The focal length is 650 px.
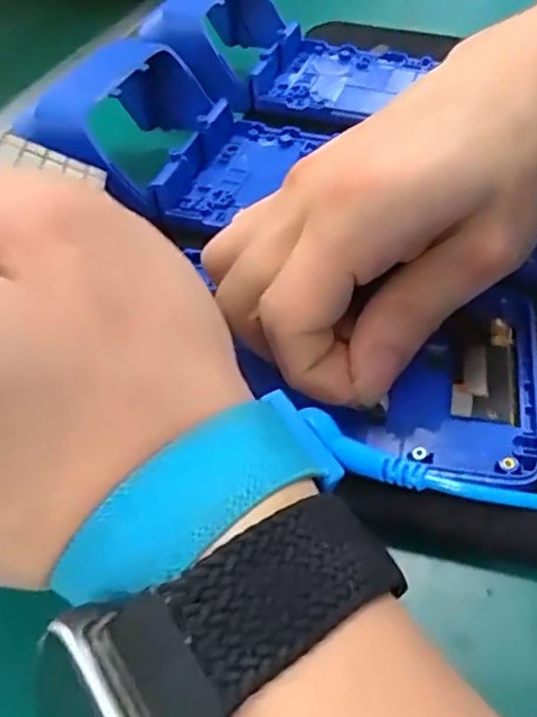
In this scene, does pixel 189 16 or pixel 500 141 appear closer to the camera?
pixel 500 141

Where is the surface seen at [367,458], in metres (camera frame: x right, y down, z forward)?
(0.023, 0.022, 0.152)

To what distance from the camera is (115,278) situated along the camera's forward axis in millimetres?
131

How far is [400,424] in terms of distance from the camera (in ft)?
0.658

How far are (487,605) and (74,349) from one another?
0.427 feet

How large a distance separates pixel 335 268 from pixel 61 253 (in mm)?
70

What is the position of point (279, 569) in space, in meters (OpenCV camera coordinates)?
(0.003, 0.034, 0.117)

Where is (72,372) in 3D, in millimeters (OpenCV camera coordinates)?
(-33, 1, 122)

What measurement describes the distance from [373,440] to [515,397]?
0.164ft

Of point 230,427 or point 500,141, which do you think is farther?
point 500,141

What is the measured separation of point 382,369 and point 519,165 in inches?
2.87

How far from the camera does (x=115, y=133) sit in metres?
0.326

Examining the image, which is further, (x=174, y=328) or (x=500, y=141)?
(x=500, y=141)

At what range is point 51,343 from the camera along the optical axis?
0.399ft

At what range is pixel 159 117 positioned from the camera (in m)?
0.327

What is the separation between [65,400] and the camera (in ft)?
0.400

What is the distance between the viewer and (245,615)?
113mm

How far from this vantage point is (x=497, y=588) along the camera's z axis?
184mm

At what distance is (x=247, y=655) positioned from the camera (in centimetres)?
11.0

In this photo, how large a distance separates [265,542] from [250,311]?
9.1 cm

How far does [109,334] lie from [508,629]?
0.130 metres

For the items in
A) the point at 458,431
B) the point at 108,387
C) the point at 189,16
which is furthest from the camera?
the point at 189,16

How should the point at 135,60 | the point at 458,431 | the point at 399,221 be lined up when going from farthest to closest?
the point at 135,60
the point at 458,431
the point at 399,221
